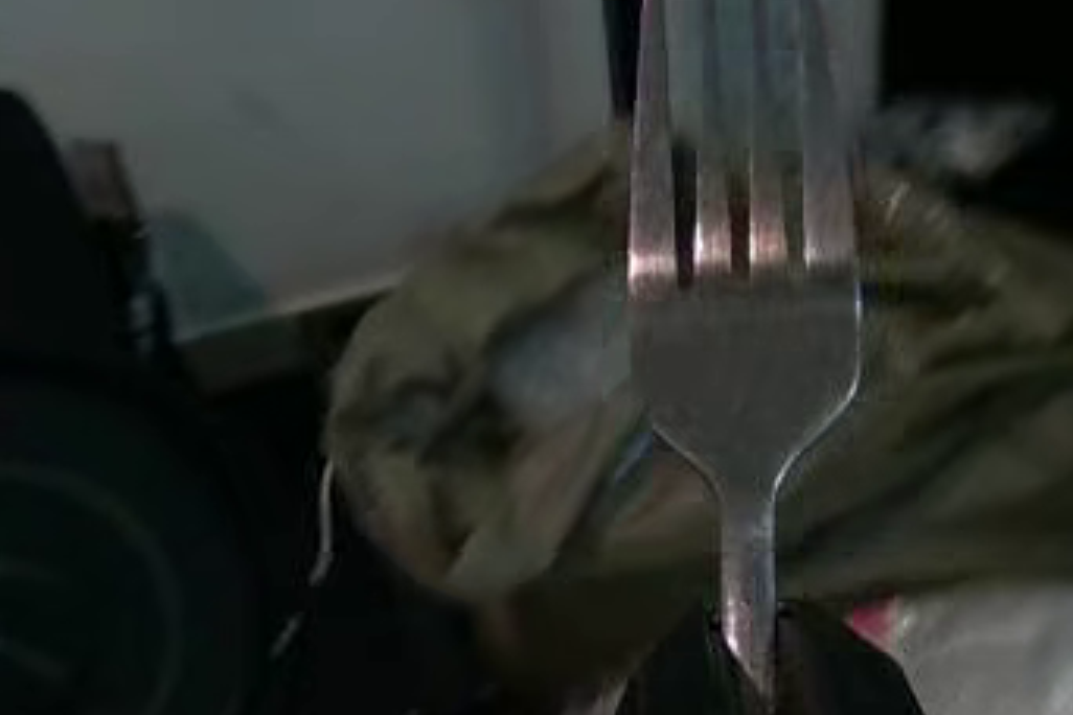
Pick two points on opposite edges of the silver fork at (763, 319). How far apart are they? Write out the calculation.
Physical size ≈ 2.2 cm
Edge pixels: (632, 319), (858, 319)
Apparent size = 858 − 632 = 226 px
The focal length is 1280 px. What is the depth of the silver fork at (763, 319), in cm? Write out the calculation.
Depth = focal length × physical size ÷ apparent size = 1280 × 2.2 ÷ 226 = 12.5 cm
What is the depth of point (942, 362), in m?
0.884
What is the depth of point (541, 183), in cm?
106.7
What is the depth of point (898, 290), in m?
0.949
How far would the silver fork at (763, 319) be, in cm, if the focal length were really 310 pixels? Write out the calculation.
Depth = focal length × physical size ÷ apparent size = 310 × 2.2 ÷ 226 = 3.0 cm
